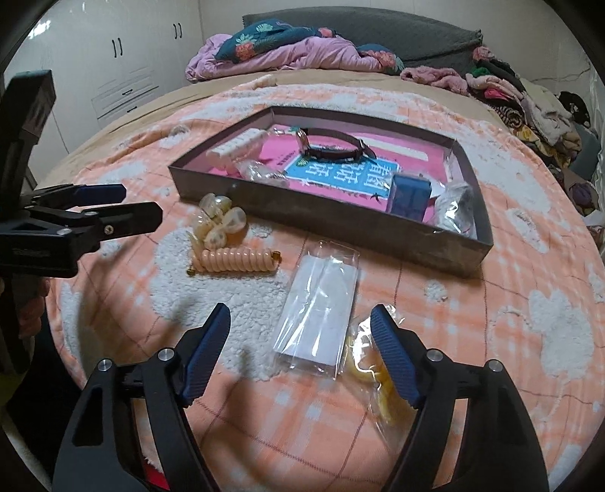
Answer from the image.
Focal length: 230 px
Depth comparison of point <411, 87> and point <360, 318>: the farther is point <411, 87>.
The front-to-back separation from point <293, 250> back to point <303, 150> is 8.1 cm.
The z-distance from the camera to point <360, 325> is 14.0 cm.
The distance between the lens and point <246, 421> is 10.4 cm.
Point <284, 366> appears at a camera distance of 12.7 cm.
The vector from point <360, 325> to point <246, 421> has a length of 9.3 cm.
